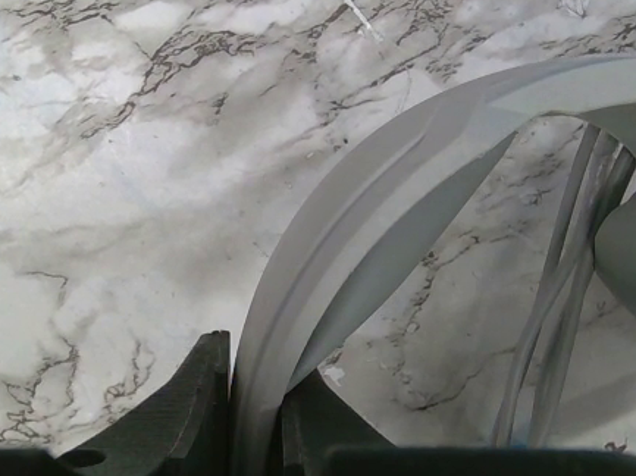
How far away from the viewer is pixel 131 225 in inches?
8.02

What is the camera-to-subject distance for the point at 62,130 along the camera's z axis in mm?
194

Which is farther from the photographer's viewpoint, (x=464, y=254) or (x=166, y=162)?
(x=464, y=254)

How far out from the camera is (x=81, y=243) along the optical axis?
20.2 cm

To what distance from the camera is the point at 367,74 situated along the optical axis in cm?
20.9

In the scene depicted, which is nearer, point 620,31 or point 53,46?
point 53,46

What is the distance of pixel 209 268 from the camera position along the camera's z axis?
21.1 centimetres

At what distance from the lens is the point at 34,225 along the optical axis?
7.80 inches

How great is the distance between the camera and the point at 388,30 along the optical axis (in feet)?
0.68

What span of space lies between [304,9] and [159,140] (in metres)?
0.07

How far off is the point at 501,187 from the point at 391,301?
0.06 m

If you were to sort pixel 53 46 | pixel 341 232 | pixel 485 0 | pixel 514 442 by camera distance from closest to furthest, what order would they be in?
pixel 341 232 → pixel 53 46 → pixel 485 0 → pixel 514 442

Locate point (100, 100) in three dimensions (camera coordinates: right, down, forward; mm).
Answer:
(-74, -47, 195)

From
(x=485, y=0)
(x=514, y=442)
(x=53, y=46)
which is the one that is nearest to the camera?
(x=53, y=46)

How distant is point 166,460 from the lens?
0.07 metres

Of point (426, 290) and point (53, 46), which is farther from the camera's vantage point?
point (426, 290)

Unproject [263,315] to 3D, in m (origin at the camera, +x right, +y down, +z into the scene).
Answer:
(-0.010, 0.015, 0.109)

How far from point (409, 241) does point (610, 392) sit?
0.611 feet

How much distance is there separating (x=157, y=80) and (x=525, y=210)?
144 millimetres

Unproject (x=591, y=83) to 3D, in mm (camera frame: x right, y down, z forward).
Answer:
(51, -29, 113)

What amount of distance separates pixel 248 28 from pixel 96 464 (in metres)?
0.17

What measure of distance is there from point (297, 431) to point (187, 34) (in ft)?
0.51

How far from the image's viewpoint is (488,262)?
229mm
